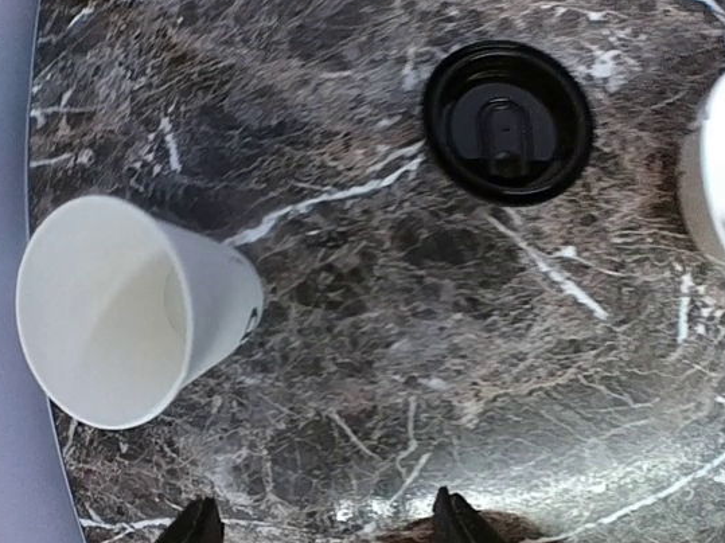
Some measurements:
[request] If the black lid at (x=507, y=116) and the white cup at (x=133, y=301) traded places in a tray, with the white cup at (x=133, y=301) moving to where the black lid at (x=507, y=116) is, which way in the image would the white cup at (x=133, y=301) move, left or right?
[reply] right
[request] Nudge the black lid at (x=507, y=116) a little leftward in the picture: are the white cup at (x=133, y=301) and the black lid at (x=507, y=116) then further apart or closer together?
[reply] closer together
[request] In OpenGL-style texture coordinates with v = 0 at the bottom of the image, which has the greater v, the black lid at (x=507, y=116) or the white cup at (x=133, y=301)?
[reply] the black lid
